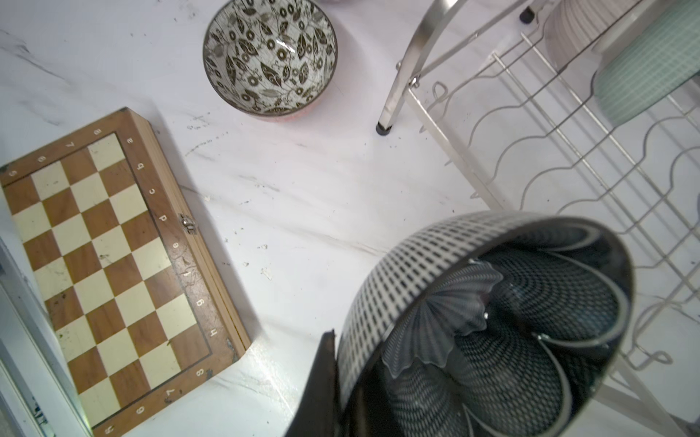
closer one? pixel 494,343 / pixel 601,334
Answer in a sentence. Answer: The nearer to the camera, of pixel 494,343 and pixel 601,334, is pixel 601,334.
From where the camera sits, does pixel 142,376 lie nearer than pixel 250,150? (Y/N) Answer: Y.
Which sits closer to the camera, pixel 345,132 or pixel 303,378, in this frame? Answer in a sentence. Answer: Comparing how far pixel 345,132 and pixel 303,378 are from the camera, the nearer is pixel 303,378.
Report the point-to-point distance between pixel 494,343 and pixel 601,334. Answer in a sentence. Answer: The real-world distance between pixel 494,343 and pixel 601,334 is approximately 40 mm.
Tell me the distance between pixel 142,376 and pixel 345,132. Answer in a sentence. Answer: The distance of pixel 142,376 from pixel 345,132 is about 270 mm.
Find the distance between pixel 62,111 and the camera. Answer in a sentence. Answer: The camera is separated from pixel 62,111 by 255 mm.
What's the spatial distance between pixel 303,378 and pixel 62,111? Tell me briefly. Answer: Straight-line distance, pixel 303,378 to pixel 62,111: 355 mm.
